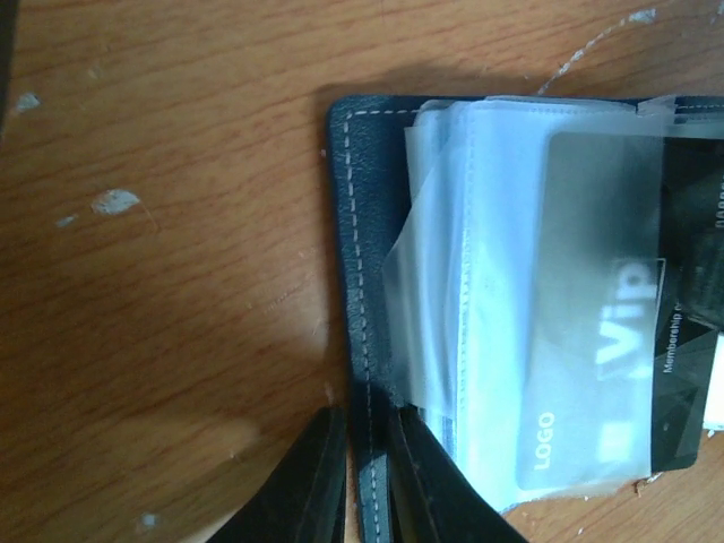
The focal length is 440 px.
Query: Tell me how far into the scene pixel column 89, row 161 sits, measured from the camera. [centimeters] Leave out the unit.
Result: 7.0
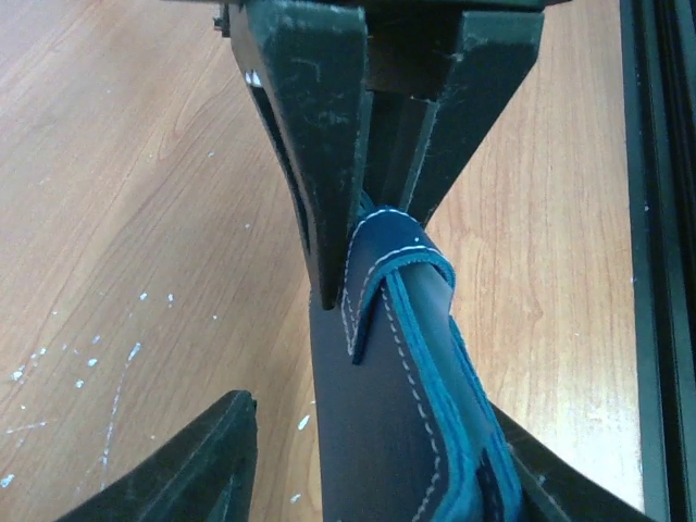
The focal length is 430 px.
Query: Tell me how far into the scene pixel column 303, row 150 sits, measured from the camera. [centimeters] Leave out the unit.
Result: 8.3
